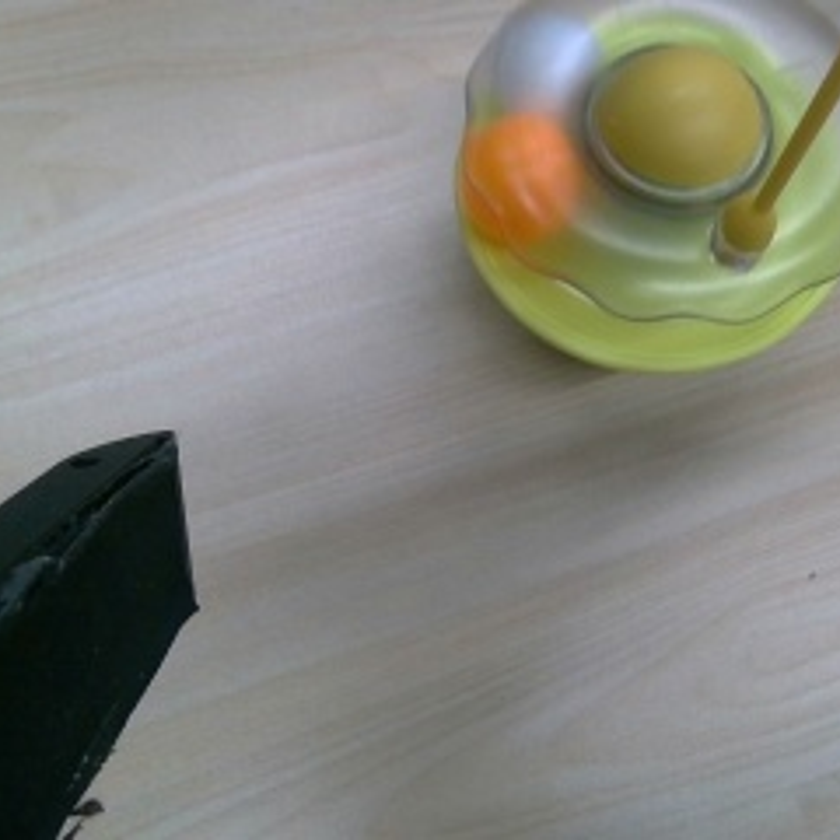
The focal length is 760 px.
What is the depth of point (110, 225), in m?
0.193
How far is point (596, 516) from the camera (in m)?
0.188
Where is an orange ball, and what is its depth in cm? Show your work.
Location: (519, 159)
Opposite edges: (523, 113), (523, 243)
Size in pixels = 243 - 113 = 130 px
Real size: about 2.6 cm
Distance from the camera = focal length * real size / size in pixels = 760 * 2.6 / 130 = 15.2 cm
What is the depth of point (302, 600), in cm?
17.7
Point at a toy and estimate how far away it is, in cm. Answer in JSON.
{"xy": [670, 194], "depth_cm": 14.3}
